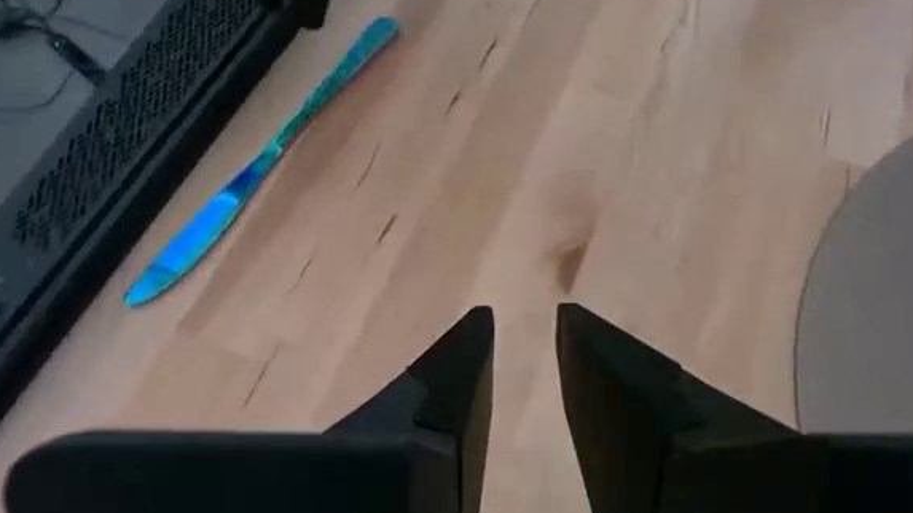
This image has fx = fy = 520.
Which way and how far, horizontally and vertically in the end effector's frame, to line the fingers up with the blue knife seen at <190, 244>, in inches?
left 6.6 inches / down 1.6 inches

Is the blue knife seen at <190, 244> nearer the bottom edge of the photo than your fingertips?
no

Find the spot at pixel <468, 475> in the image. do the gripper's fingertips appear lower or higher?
higher

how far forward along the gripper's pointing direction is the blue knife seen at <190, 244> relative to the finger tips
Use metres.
about 0.163 metres

